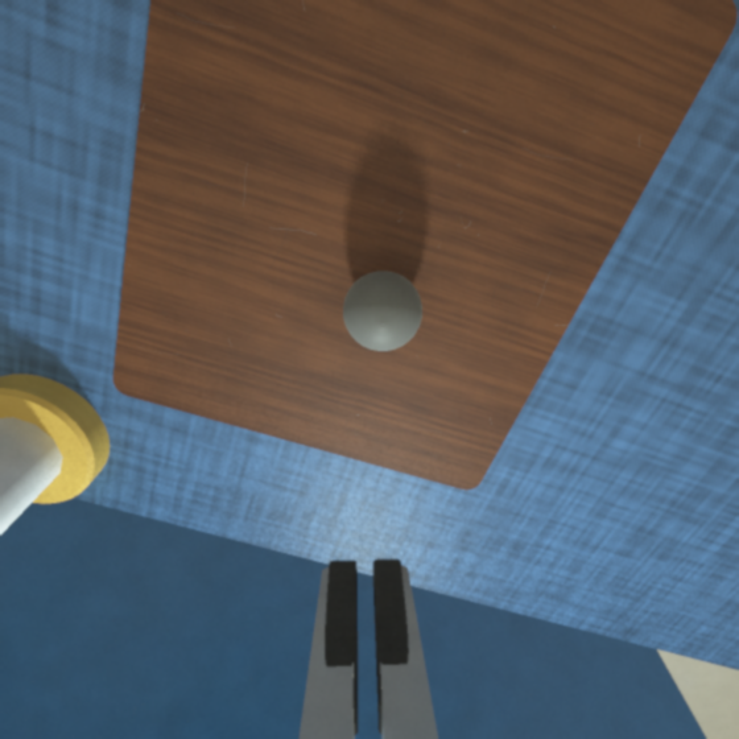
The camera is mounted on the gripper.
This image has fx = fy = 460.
the ball located at column 383, row 310 side-to-side offset from the jaws	right: 0.4 in
point column 259, row 397 left-right relation to gripper	left
point column 405, row 544 horizontal offset from tool tip	right: 1.3 in
lateral correction for point column 330, row 499	left
the ball located at column 383, row 310 ahead of fingertips along the approach axis	5.7 in
TCP advance needed to reach point column 330, row 499	7.5 in
